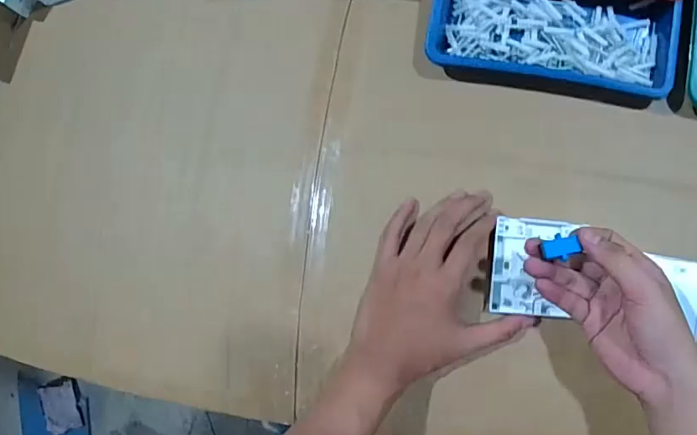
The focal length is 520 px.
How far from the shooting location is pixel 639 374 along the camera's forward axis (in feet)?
1.043

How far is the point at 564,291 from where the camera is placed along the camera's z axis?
0.358m

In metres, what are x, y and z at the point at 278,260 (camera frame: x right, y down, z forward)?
(-0.071, 0.041, 0.509)

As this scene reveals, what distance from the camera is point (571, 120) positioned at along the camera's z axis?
1.504 feet

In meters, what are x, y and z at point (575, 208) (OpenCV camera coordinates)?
(0.209, -0.011, 0.446)

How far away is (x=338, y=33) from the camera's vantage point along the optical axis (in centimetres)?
52.9

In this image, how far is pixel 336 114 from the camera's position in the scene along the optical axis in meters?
0.517

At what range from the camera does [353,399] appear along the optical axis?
0.396 meters

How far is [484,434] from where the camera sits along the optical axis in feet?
1.423

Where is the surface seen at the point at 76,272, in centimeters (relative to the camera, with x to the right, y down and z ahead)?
(-35.1, 5.3, 58.2)

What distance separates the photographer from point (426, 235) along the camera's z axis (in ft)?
1.442

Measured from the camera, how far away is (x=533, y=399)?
1.396ft
